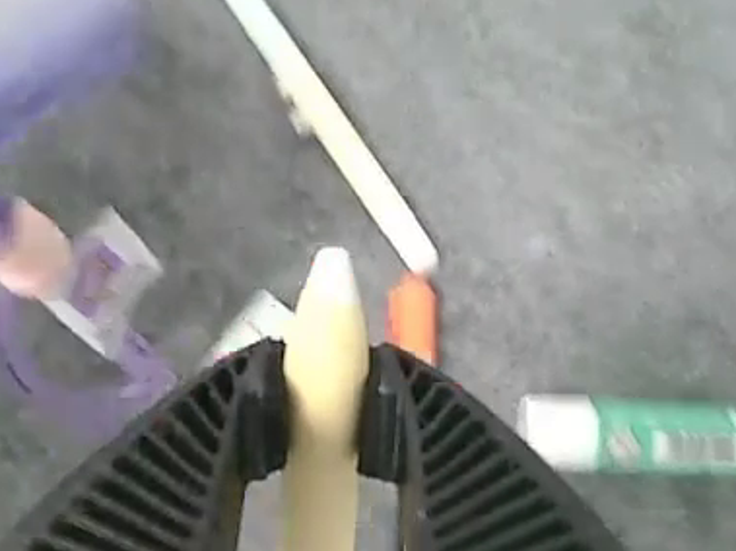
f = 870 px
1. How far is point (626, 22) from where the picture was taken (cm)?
32.2 cm
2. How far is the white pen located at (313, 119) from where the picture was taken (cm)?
30.6 cm
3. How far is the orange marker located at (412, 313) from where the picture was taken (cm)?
28.5 cm
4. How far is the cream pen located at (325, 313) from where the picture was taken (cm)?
12.7 cm
